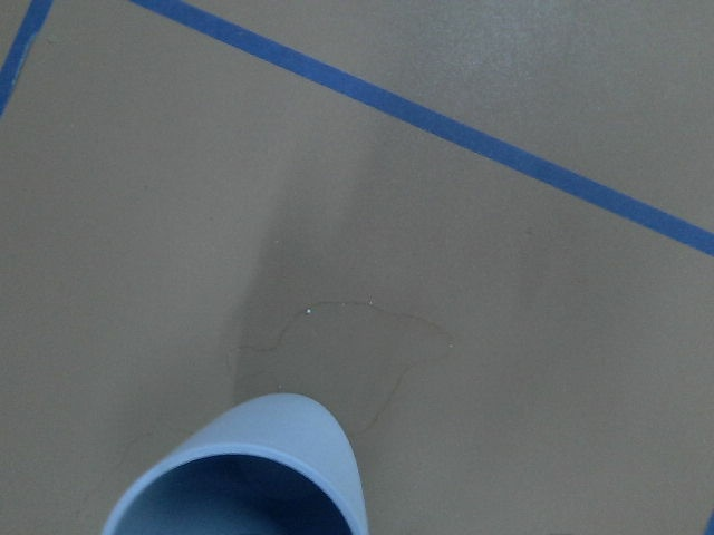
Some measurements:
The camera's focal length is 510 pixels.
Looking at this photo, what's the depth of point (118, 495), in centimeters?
Its depth is about 25.2 centimeters.
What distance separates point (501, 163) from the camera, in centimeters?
I'd say 24.6 centimeters.
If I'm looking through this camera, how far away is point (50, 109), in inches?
Looks like 9.7 inches.
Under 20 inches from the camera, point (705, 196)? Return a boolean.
True
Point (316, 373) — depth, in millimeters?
The depth is 250 millimeters.
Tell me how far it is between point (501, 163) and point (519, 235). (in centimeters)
Roughly 3.6 centimeters in a straight line.
